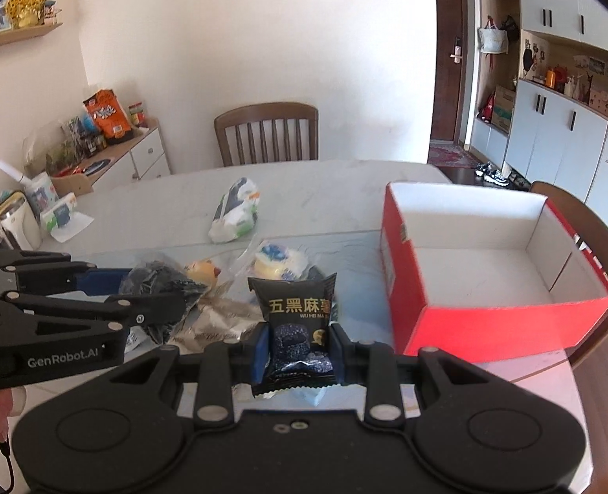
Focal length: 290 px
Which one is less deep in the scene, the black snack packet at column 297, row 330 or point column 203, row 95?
The black snack packet at column 297, row 330.

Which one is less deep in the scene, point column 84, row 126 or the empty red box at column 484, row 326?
The empty red box at column 484, row 326.

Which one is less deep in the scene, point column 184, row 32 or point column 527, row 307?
Point column 527, row 307.

